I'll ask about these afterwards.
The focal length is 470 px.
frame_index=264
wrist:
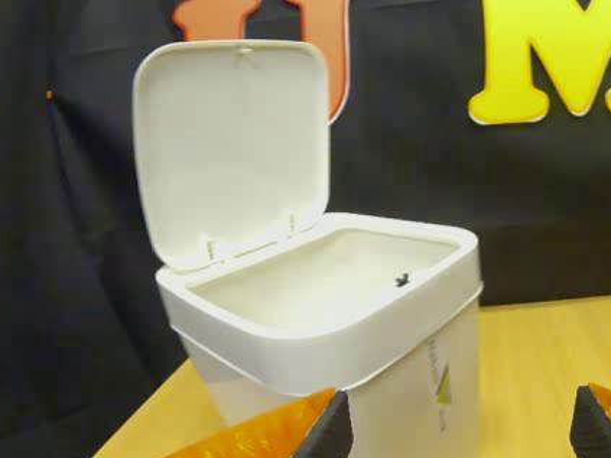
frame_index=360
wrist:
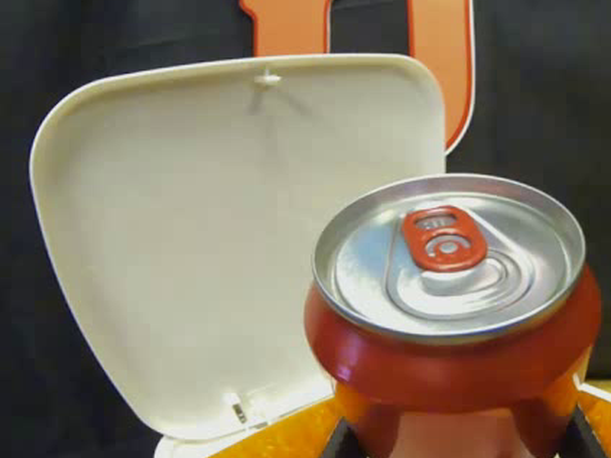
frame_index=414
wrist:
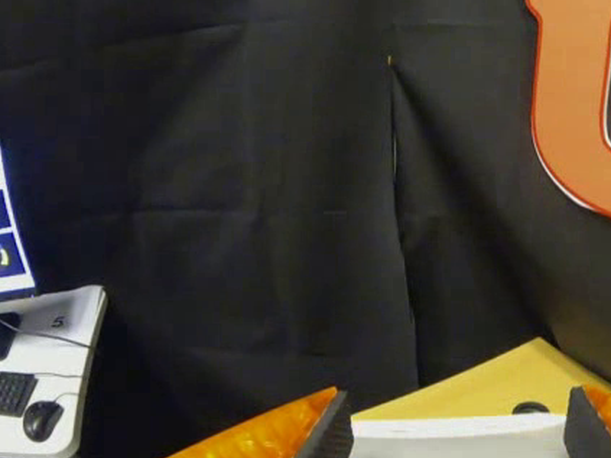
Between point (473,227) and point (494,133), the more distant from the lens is point (473,227).
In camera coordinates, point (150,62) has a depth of 688 millimeters.
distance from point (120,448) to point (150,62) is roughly 933 millimeters
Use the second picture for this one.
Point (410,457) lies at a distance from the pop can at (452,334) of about 47 millimeters.
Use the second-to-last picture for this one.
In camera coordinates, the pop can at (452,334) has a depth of 69 millimeters.
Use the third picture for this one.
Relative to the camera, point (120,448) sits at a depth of 946 millimeters.
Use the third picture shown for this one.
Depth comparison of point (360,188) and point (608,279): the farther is point (360,188).
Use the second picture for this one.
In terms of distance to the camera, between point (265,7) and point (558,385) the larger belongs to point (265,7).
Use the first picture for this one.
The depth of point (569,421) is 406 millimeters.
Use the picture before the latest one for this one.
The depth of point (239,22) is 540 millimeters.
